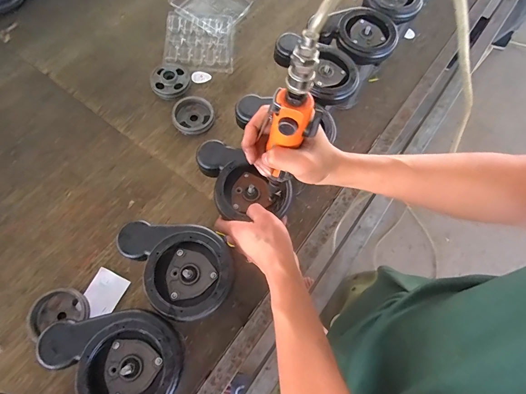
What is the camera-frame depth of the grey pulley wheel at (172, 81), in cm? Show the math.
Edge pixels: (150, 81), (190, 81)
Real size across the line of sight: about 9.6 cm
Apparent size = 190 - 150 = 40 px
Focal length: about 310 px
Depth = focal length * real size / apparent size = 310 * 9.6 / 40 = 74.4 cm
